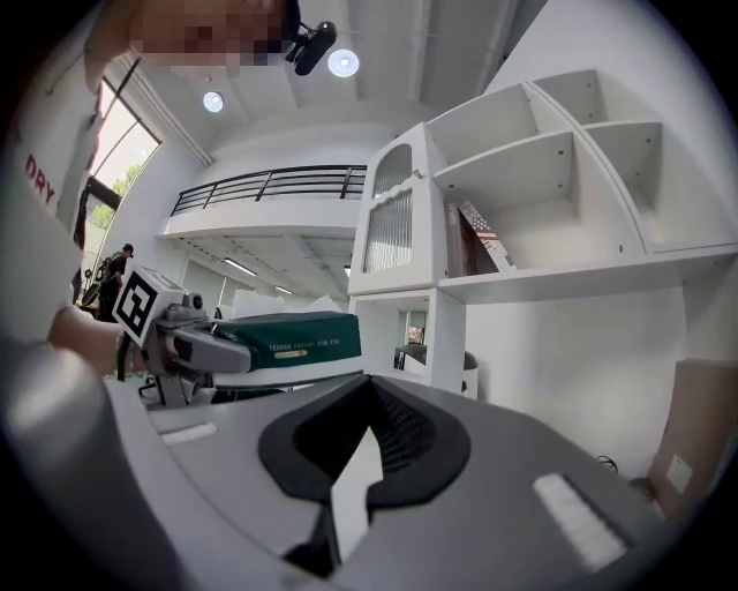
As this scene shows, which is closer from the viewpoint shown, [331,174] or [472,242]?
[472,242]

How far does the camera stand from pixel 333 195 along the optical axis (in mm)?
2470

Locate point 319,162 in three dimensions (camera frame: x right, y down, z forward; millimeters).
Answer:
(-946, -2430, 2736)

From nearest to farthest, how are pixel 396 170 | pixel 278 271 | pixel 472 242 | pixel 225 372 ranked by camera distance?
pixel 225 372 < pixel 472 242 < pixel 396 170 < pixel 278 271

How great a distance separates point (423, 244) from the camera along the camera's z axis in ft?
1.26

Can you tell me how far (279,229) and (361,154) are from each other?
2.05m

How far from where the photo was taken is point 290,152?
9.343 feet

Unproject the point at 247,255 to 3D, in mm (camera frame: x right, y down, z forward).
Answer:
(-3157, -942, 3865)

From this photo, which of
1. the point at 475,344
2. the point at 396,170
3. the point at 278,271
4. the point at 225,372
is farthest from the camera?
the point at 278,271

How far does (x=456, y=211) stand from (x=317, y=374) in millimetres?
500

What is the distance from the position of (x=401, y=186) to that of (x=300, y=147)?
3.91m

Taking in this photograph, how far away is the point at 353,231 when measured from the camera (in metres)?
2.20

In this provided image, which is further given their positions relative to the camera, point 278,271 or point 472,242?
point 278,271

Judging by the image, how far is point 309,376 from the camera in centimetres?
16.0

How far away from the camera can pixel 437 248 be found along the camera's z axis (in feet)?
1.25

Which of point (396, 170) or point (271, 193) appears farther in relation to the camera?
point (271, 193)

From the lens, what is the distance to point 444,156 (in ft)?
1.82

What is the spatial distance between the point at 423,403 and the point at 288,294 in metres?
7.14

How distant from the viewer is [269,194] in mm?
2588

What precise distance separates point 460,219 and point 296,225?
7.447 ft

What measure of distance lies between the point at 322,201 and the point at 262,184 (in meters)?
1.70

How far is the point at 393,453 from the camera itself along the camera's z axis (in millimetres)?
76

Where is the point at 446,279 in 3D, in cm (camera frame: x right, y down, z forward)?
(15.8, -2.6, 34.3)
